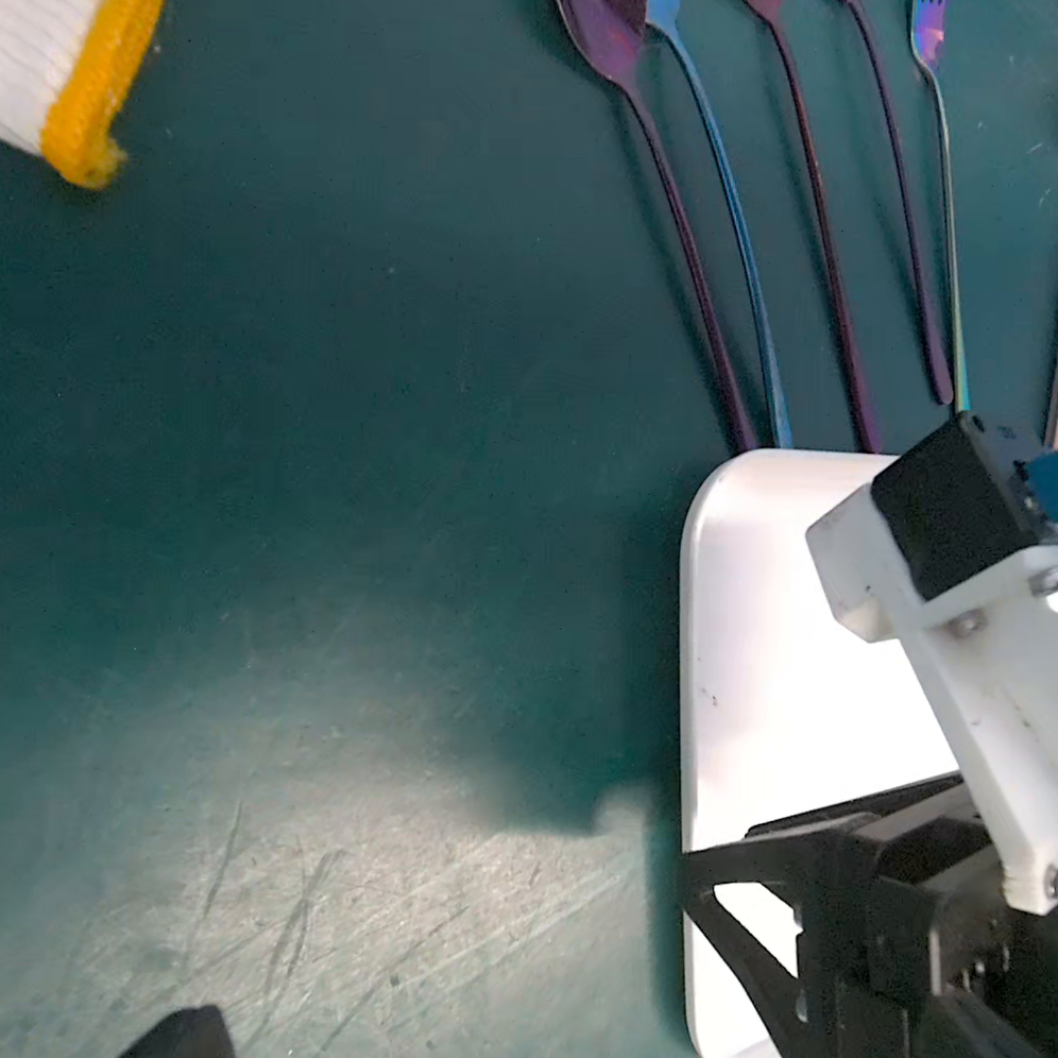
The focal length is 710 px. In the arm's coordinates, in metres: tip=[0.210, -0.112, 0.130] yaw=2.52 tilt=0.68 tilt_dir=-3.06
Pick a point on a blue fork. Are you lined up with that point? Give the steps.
Blue fork: at (664, 3)
Spot straight below the gripper: (351, 759)
Offset right in the picture ≈ 0.103 m
Offset up in the picture ≈ 0.220 m
Picture right, in the arm's axes = (cos(yaw), sin(yaw)) = (cos(2.52), sin(2.52)) = (-0.813, 0.582)
Picture up, in the arm's axes = (-sin(yaw), cos(yaw)) = (-0.582, -0.813)
Move = offset right × picture right + offset up × picture up = 0.103 × (-0.813, 0.582) + 0.220 × (-0.582, -0.813) = (-0.212, -0.119) m
Target = tip + move = (0.210, -0.112) + (-0.212, -0.119) = (-0.002, -0.231) m
Length of the move = √((-0.212)² + (-0.119)²) = 0.243 m
Lined up (within 0.02 m)? 0.243 ≥ 0.02, so no
